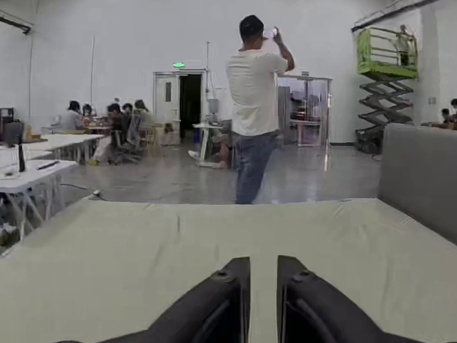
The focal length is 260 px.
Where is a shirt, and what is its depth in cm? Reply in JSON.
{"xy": [251, 71], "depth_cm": 176.2}
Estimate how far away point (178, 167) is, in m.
4.484
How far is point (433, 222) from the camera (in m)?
1.065
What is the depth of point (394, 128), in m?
1.450
